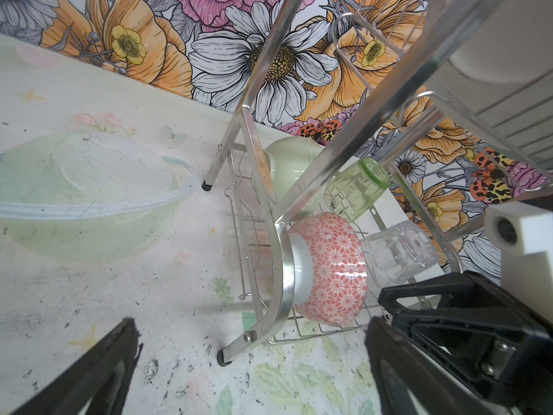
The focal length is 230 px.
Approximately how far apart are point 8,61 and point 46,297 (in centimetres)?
34.4

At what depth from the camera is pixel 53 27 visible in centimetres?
35.1

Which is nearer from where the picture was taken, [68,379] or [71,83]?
[68,379]

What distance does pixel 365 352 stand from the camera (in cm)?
37.3

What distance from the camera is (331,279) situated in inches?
8.50

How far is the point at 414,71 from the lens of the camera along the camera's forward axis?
0.12 m

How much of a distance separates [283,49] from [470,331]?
528 mm

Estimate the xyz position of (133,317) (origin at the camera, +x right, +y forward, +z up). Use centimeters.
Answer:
(-14.6, 22.6, -10.4)

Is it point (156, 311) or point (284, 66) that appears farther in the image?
point (284, 66)

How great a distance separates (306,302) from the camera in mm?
224

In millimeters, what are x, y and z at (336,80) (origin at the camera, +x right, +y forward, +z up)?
(150, 604, 303)

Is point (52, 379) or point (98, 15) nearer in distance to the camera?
point (52, 379)

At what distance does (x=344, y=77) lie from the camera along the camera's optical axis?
0.60 meters

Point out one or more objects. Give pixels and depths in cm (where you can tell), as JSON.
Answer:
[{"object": "green tumbler", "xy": [357, 190], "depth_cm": 40.4}, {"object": "large clear bowl", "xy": [289, 163]}, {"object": "clear glass", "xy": [396, 251]}, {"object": "coral-patterned bowl", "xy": [331, 269], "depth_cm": 21.7}]

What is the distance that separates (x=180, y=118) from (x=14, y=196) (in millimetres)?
278

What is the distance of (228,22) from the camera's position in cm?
43.0

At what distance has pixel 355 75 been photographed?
1.997ft

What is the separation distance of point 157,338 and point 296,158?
0.24m
